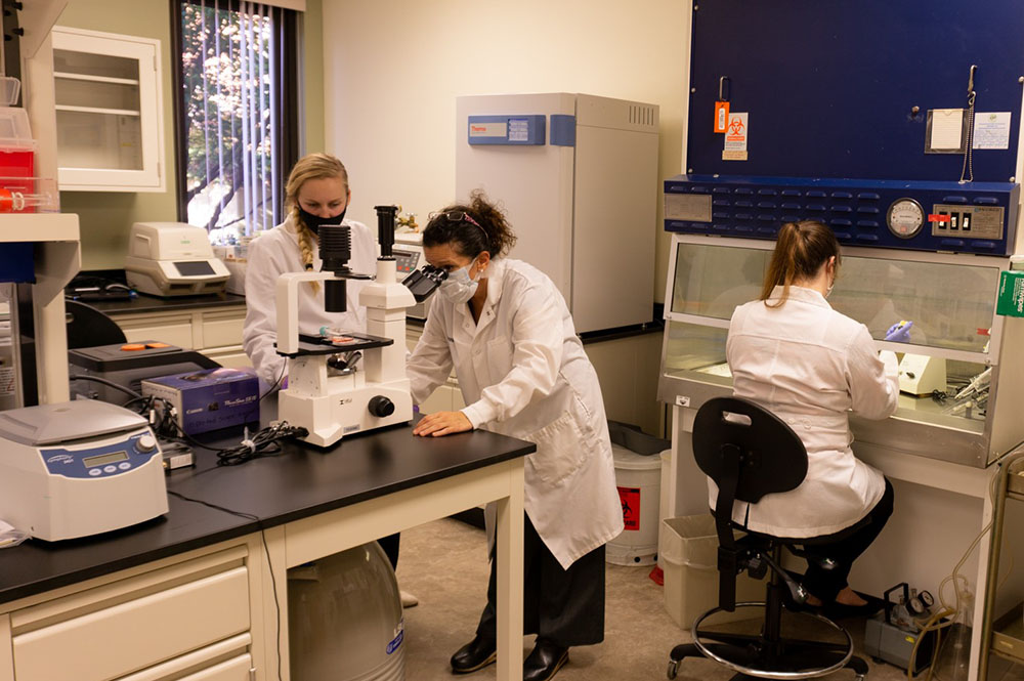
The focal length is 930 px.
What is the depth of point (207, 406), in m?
2.146
